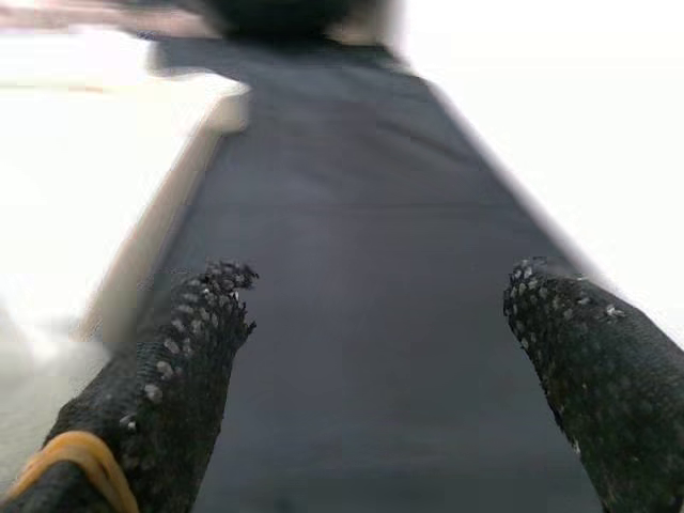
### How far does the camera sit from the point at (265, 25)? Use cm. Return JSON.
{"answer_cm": 81.8}

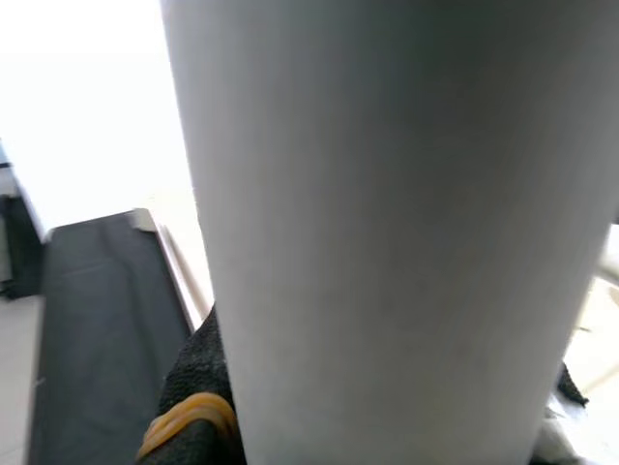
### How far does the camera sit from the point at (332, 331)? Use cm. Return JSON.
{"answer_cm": 5.2}

